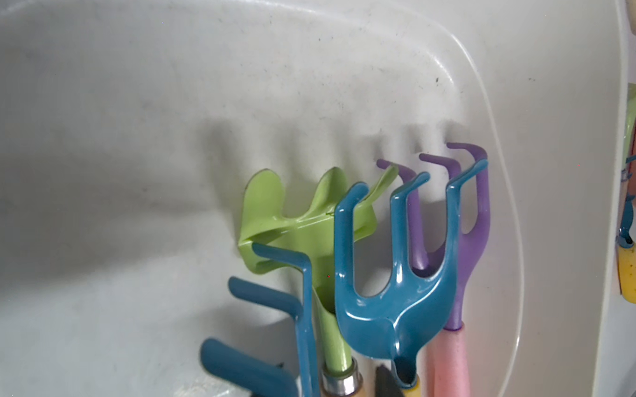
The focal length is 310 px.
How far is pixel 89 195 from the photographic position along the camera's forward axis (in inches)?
4.22

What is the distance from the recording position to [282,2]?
0.427ft

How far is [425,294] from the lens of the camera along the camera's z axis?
6.27 inches

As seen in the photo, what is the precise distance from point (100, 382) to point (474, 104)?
22.1cm

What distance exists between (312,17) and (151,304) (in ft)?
0.421

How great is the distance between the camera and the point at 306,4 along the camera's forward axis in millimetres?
135

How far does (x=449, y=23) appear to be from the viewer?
0.165 meters

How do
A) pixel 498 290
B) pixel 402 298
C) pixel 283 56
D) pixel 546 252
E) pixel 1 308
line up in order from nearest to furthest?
pixel 1 308 < pixel 283 56 < pixel 402 298 < pixel 546 252 < pixel 498 290

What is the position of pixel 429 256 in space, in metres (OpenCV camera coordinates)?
(0.060, 0.029, 0.164)

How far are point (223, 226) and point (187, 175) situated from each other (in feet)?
0.078

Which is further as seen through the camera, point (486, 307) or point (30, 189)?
point (486, 307)

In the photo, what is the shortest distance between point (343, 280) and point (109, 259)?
0.089 m

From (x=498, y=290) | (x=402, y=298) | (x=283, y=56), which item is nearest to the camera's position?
(x=283, y=56)

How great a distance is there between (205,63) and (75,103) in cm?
4.3

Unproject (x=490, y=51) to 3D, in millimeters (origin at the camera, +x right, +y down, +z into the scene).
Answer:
(95, -76, 170)

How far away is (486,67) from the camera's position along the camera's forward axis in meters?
0.177

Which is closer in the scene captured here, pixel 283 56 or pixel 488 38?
pixel 283 56

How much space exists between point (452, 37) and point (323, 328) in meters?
0.161

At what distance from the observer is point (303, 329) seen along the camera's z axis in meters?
0.143

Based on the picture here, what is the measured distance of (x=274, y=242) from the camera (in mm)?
136

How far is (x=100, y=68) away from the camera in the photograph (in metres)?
0.104

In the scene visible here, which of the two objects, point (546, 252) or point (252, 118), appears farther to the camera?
point (546, 252)

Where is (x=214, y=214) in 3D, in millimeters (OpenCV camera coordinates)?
(-41, 6, 128)
